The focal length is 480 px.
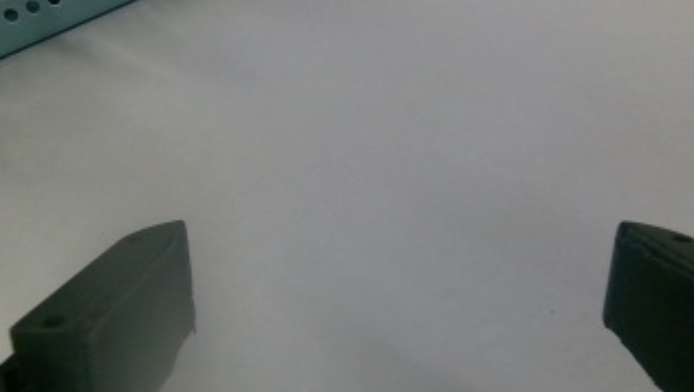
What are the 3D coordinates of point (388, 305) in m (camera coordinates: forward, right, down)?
(0.165, 0.015, 0.038)

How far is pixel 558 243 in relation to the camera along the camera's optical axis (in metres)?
0.17

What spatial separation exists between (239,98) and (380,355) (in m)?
0.17

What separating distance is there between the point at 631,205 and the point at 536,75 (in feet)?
0.31

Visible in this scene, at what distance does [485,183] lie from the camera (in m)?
0.20

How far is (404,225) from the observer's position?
0.622 feet

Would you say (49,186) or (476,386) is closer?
(476,386)

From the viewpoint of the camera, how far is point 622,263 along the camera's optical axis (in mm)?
88

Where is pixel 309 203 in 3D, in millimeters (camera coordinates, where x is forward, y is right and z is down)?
(204, -16, 3)

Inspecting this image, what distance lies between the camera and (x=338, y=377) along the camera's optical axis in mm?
149

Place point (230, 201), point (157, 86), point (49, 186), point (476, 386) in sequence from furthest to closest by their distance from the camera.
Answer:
point (157, 86) > point (49, 186) > point (230, 201) > point (476, 386)

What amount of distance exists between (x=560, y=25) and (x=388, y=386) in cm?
24.0

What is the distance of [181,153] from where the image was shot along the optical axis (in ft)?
0.78

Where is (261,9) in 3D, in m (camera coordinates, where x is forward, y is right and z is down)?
(0.344, -0.061, -0.132)

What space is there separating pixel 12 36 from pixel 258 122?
21.5cm

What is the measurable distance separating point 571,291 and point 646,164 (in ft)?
0.25

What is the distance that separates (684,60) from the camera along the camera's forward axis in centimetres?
24.6

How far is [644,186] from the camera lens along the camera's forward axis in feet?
0.62

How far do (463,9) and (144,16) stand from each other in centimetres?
23.0

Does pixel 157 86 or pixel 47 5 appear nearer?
pixel 157 86

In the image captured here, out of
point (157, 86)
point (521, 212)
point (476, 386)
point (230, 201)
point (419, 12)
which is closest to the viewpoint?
point (476, 386)

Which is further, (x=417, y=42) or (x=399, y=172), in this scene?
(x=417, y=42)

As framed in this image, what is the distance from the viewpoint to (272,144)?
23.4cm
